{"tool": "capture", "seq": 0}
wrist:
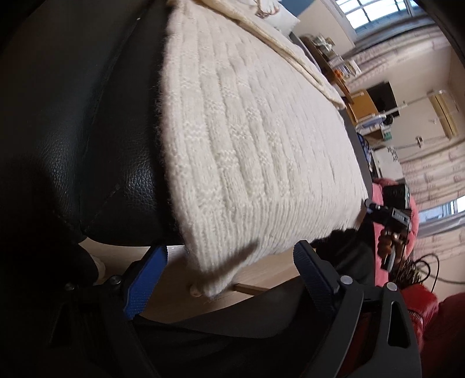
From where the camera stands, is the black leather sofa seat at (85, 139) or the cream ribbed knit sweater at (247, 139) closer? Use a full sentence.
The black leather sofa seat at (85, 139) and the cream ribbed knit sweater at (247, 139) differ in depth, and the closer of them is the black leather sofa seat.
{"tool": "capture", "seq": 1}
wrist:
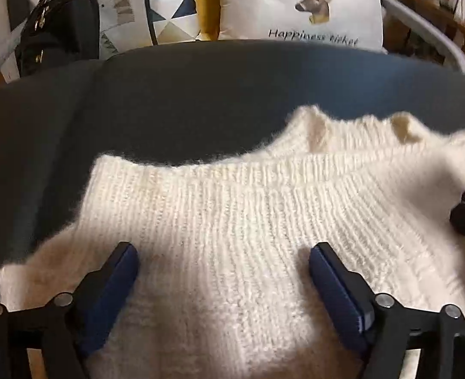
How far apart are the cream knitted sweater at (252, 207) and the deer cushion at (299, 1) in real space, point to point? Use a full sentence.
The direct distance between the cream knitted sweater at (252, 207) and the deer cushion at (299, 1) works out to 64.9 cm.
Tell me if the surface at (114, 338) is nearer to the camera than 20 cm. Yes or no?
yes
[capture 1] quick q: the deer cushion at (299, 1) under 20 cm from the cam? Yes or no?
no
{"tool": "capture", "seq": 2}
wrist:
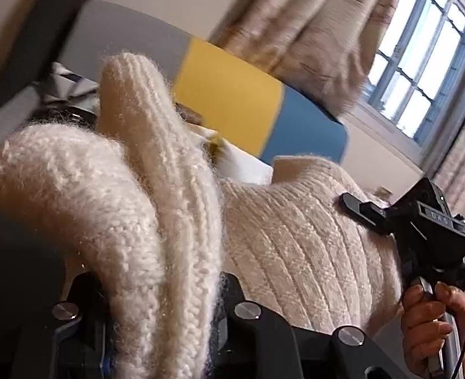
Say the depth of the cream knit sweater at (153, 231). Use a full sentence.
The depth at the cream knit sweater at (153, 231) is 9.0 cm.
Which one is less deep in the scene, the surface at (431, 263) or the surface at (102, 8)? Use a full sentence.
Between the surface at (431, 263) and the surface at (102, 8), the one closer to the camera is the surface at (431, 263).
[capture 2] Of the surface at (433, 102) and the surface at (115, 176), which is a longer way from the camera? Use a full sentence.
Of the surface at (433, 102) and the surface at (115, 176), the more distant from the viewpoint is the surface at (433, 102).
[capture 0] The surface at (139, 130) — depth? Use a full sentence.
The distance from the camera to the surface at (139, 130) is 9.1 cm.
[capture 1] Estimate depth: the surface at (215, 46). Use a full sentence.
The camera is separated from the surface at (215, 46) by 27.6 cm.
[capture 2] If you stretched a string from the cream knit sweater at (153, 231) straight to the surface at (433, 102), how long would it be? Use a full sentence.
The surface at (433, 102) lies at a distance from the cream knit sweater at (153, 231) of about 225.0 cm.
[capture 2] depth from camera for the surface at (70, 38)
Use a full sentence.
The surface at (70, 38) sits 90.4 cm from the camera.
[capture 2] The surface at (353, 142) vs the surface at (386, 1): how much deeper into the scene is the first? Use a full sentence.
Relative to the camera, the surface at (353, 142) is deeper than the surface at (386, 1) by 57.3 cm.
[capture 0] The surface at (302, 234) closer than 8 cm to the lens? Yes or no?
no
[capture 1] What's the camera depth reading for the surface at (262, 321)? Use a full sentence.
The camera is separated from the surface at (262, 321) by 9.6 cm.
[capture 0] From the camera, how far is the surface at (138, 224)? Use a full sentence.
The z-distance from the camera to the surface at (138, 224) is 8.8 cm.
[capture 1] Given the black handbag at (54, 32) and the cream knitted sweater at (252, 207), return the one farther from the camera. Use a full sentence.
Of the black handbag at (54, 32) and the cream knitted sweater at (252, 207), the one farther from the camera is the black handbag.
